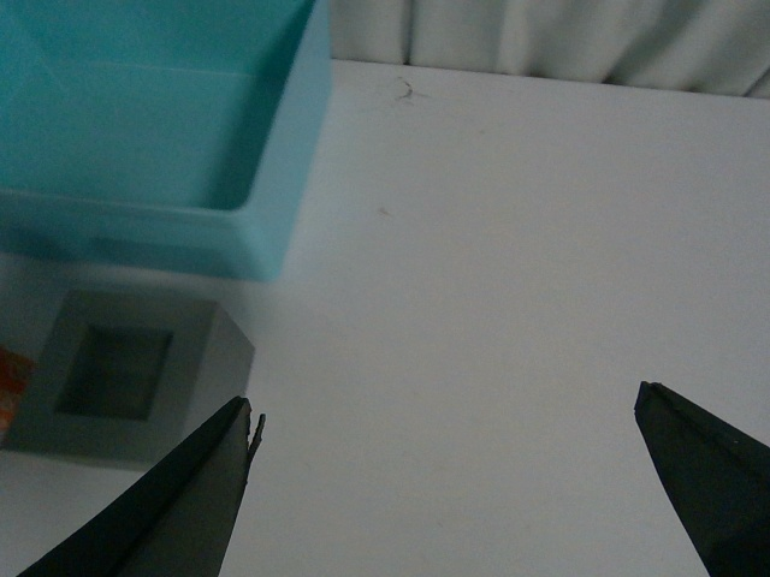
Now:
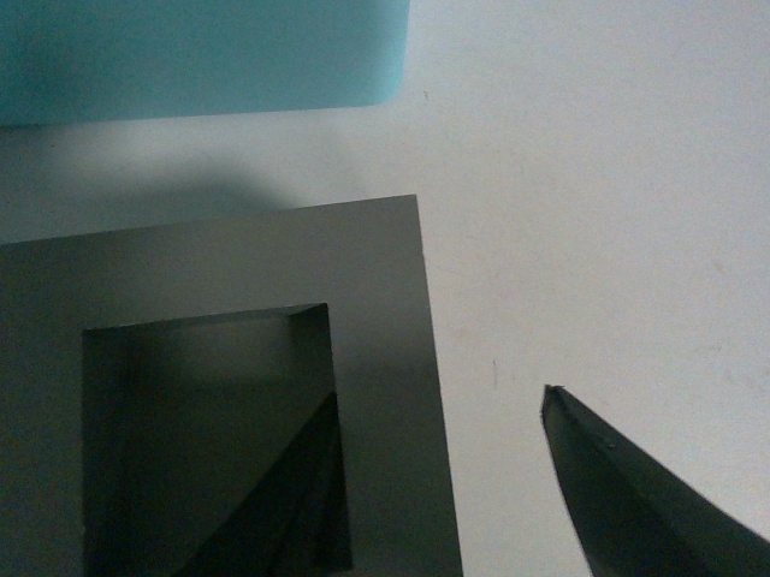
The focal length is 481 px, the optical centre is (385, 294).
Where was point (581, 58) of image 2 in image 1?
[375, 281]
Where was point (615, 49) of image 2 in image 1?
[393, 280]
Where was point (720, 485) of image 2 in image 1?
[386, 517]
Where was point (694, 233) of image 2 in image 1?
[408, 380]
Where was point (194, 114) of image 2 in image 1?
[175, 273]
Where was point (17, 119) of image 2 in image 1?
[89, 260]
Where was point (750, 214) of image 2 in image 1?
[439, 375]
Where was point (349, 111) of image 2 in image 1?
[252, 285]
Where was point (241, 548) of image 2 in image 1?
on the gripper
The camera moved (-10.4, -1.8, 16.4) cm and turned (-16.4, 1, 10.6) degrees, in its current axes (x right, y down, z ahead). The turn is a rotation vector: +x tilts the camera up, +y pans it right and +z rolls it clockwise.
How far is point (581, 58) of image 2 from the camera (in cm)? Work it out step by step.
Match in image 1: (375, 281)
Lens distortion: small
With the camera's turn undone = (375, 281) rotated by (16.4, -1, -10.6) degrees = (350, 142)
Shift in x = 350 - 581 = -231 px
Pixels from centre = 350 - 385 = -35 px
Depth = (focal length * move right - pixels from centre * move ahead) / shift = (481 * (-10.4) - (-35) * 16.4) / (-231) = (-5002.4 - (-574)) / (-231) = -4428.4 / (-231) = 19.2 cm
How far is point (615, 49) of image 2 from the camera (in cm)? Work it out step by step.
Match in image 1: (393, 280)
Lens distortion: small
With the camera's turn undone = (393, 280) rotated by (16.4, -1, -10.6) degrees = (369, 137)
Shift in x = 369 - 615 = -246 px
Pixels from centre = 369 - 385 = -16 px
Depth = (focal length * move right - pixels from centre * move ahead) / shift = (481 * (-10.4) - (-16) * 16.4) / (-246) = (-5002.4 - (-262.4)) / (-246) = -4740 / (-246) = 19.3 cm
